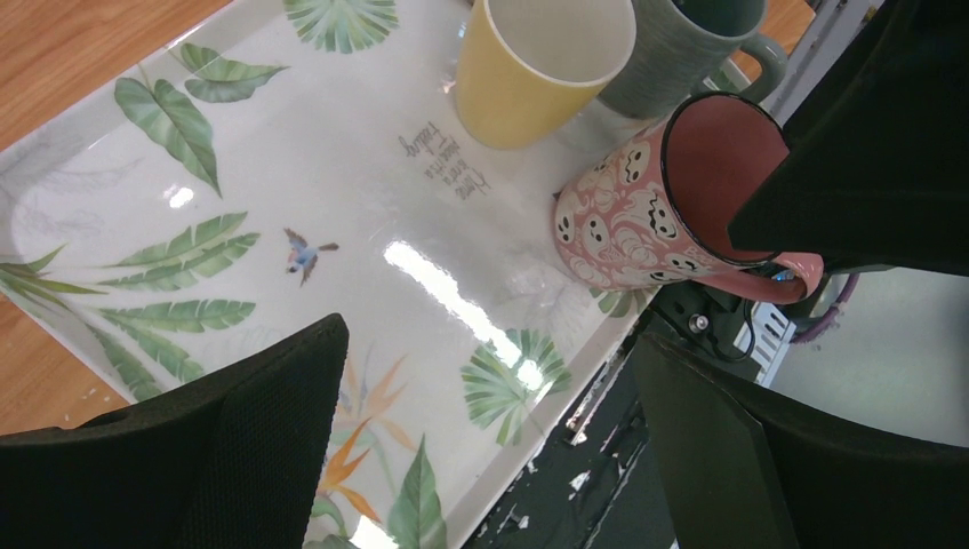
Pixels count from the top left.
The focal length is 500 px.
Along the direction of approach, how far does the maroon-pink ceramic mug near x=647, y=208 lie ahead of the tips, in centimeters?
9.6
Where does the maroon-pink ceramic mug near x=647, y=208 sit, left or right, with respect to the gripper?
right
